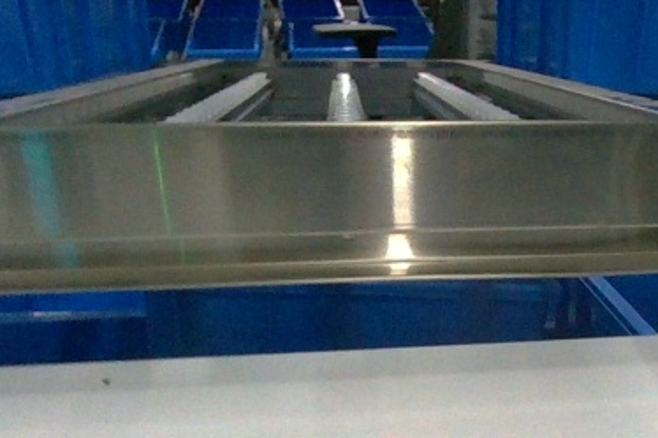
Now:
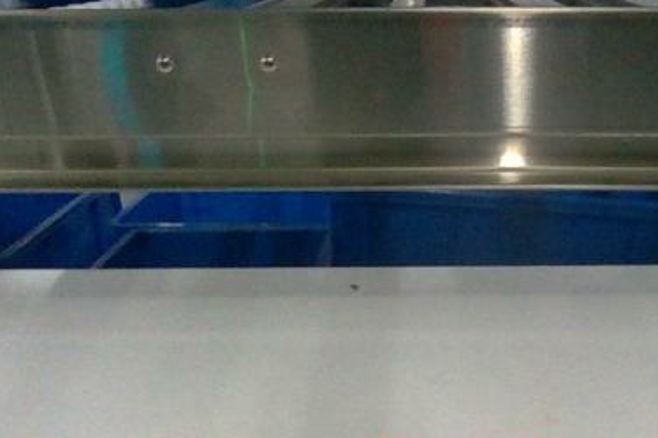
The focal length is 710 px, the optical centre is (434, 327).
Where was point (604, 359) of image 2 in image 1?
out of view
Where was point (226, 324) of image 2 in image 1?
out of view
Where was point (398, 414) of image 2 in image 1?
out of view
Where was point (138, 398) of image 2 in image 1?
out of view
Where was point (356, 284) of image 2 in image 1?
[104, 381]
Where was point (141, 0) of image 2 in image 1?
out of view
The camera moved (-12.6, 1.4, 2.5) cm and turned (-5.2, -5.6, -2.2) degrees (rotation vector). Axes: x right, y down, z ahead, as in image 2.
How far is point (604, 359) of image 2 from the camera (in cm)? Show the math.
Match in image 1: out of view, so can't triangulate
Depth by eye ≈ 41.9 cm
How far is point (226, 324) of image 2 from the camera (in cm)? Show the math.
Match in image 1: out of view, so can't triangulate
Depth by eye ≈ 44.7 cm
